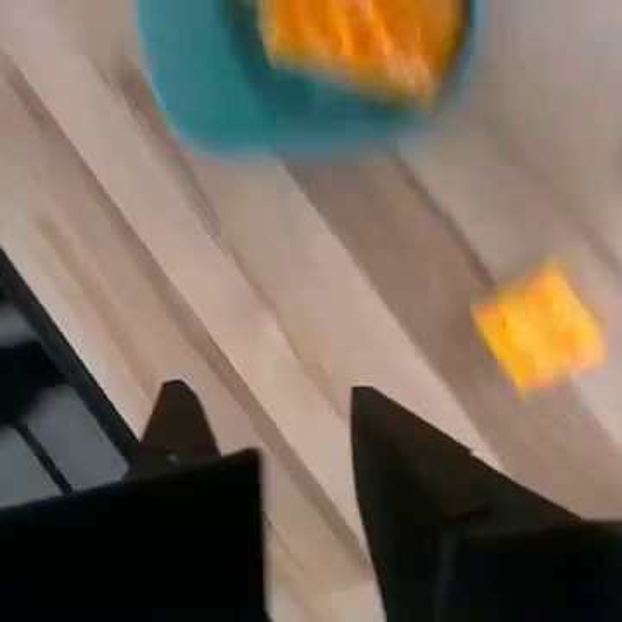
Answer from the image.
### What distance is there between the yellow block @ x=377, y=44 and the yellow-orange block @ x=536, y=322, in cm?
Best guess: 10.7 cm.

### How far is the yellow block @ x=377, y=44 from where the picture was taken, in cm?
It's roughly 17.9 cm from the lens.

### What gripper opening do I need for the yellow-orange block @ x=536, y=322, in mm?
Probably around 34 mm.

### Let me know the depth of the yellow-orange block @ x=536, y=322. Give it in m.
I'd estimate 0.193 m.

